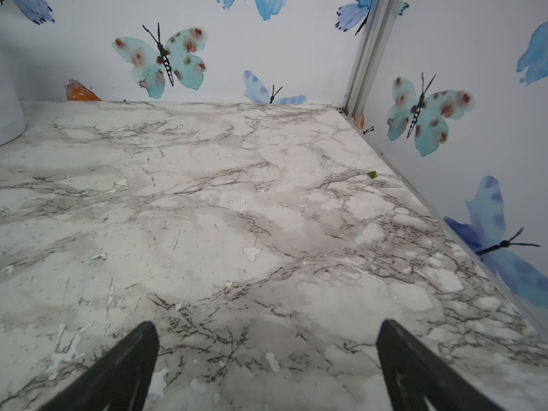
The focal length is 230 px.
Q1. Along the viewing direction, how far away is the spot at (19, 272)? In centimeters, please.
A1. approx. 16.0 cm

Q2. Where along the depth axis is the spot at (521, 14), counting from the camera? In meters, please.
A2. approx. 0.245 m

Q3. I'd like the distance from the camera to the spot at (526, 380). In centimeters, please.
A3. approx. 16.6 cm

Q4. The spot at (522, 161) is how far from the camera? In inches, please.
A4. approx. 9.9 in

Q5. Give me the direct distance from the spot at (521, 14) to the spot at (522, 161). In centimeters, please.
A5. approx. 13.8 cm

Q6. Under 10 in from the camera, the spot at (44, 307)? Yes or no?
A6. yes

